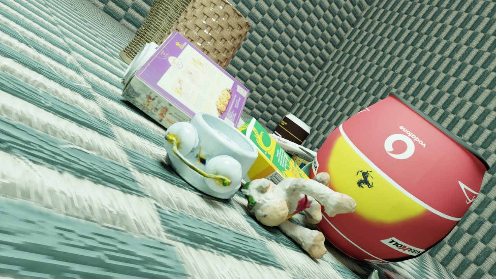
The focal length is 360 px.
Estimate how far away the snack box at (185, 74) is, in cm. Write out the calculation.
Opposite edges: (141, 48), (236, 126)
Real span: about 17.1 cm
Span in the image = sqrt((236 - 141)^2 + (126 - 48)^2) = 123 px
Distance from the camera = focal length * real span / span in the image = 360 * 17.1 / 123 = 50.0 cm
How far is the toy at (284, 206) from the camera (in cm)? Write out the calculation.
Opposite edges: (241, 189), (324, 244)
Real span: about 10.4 cm
Span in the image = sqrt((324 - 241)^2 + (244 - 189)^2) = 100 px
Distance from the camera = focal length * real span / span in the image = 360 * 10.4 / 100 = 37.4 cm
